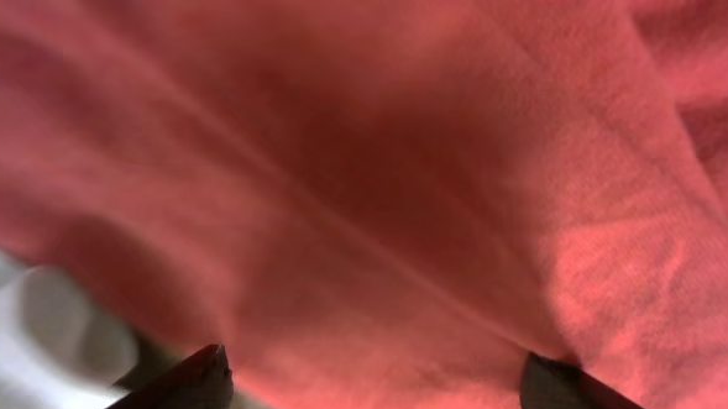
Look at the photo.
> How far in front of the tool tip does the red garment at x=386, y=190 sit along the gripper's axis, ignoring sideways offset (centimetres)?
Around 1.0 centimetres
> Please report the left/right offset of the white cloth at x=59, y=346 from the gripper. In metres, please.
Left by 0.071 metres
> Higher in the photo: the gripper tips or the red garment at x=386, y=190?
The red garment at x=386, y=190
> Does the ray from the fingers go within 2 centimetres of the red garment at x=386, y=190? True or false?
False
